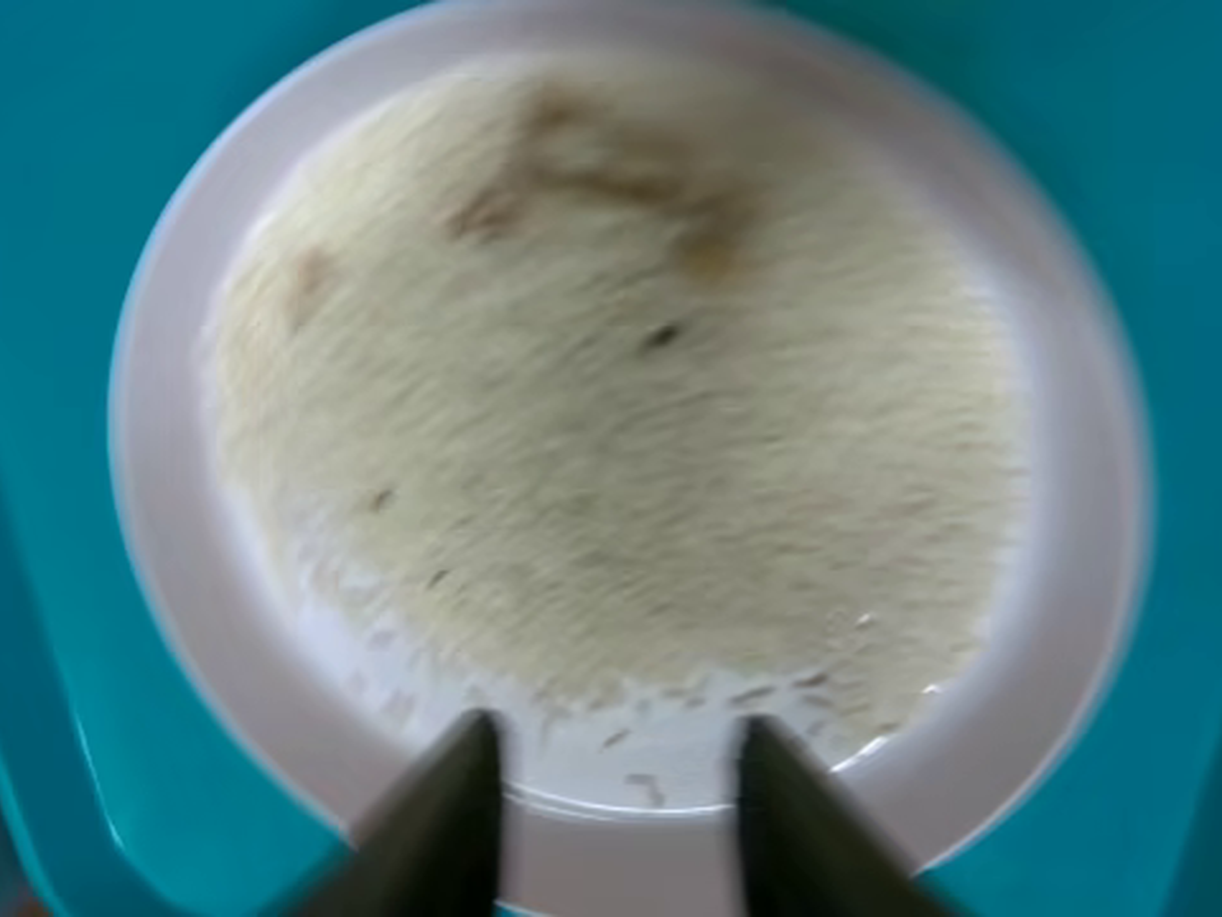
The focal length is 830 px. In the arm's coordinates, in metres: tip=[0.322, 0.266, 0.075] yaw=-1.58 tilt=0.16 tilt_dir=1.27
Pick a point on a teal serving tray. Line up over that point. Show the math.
Teal serving tray: pixel (1220, 126)
Going straight down, the gripper lands at: (672, 501)
Gap right in the image ≈ 0.084 m
Gap up in the image ≈ 0.069 m
Image right, in the arm's axes = (cos(yaw), sin(yaw)) = (cos(-1.58), sin(-1.58)) = (-0.009, -1.000)
Image up, in the arm's axes = (-sin(yaw), cos(yaw)) = (1.000, -0.009)
Move = gap right × image right + gap up × image up = 0.084 × (-0.009, -1.000) + 0.069 × (1.000, -0.009) = (0.068, -0.085) m
New position = tip + move = (0.322, 0.266) + (0.068, -0.085) = (0.390, 0.181) m
Distance to move = √(0.068² + (-0.085)²) = 0.109 m
Lined up before moving (within 0.02 m)? 0.109 ≥ 0.02, so no
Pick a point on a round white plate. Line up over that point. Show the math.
Round white plate: pixel (604, 862)
Going straight down, the gripper lands at: (672, 501)
Gap right in the image ≈ -0.014 m
Gap up in the image ≈ -0.099 m
Image right, in the arm's axes = (cos(yaw), sin(yaw)) = (cos(-1.58), sin(-1.58)) = (-0.009, -1.000)
Image up, in the arm's axes = (-sin(yaw), cos(yaw)) = (1.000, -0.009)
Move = gap right × image right + gap up × image up = -0.014 × (-0.009, -1.000) + (-0.099) × (1.000, -0.009) = (-0.099, 0.015) m
New position = tip + move = (0.322, 0.266) + (-0.099, 0.015) = (0.223, 0.281) m
Distance to move = √((-0.099)² + 0.015²) = 0.100 m
Lined up before moving (within 0.02 m)? 0.100 ≥ 0.02, so no
